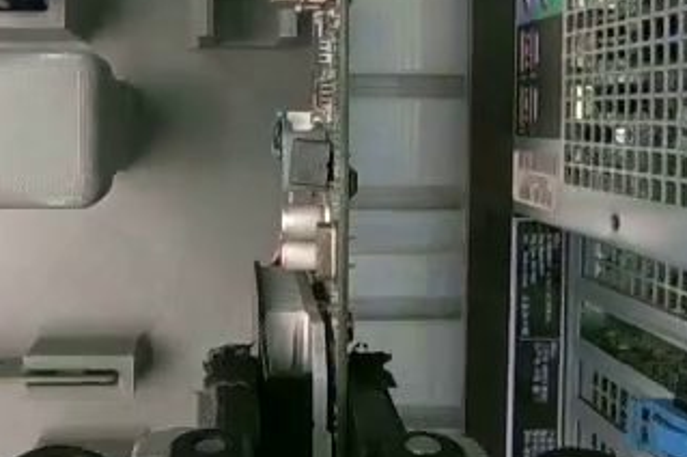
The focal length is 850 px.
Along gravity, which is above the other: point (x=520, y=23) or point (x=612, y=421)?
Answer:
Point (x=612, y=421)
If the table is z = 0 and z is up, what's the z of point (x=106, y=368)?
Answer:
2.9 centimetres
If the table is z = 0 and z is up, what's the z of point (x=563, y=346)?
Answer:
1.6 centimetres
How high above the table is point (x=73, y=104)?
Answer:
14.6 centimetres
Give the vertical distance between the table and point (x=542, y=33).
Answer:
3.7 centimetres
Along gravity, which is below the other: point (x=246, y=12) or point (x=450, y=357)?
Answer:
Point (x=450, y=357)
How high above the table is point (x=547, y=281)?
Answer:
1.6 centimetres
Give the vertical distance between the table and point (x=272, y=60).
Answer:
0.0 centimetres
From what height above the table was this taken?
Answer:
29.9 centimetres
